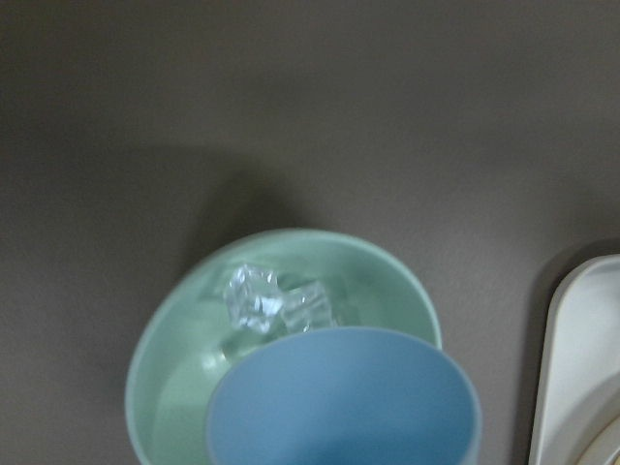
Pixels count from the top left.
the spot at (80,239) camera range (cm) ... 18.6
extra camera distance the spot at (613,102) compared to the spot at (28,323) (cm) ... 5.2
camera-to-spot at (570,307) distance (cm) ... 27.9
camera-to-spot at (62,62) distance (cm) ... 16.4
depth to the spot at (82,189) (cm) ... 18.0
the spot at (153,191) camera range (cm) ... 18.8
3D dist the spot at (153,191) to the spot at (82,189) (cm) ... 2.7
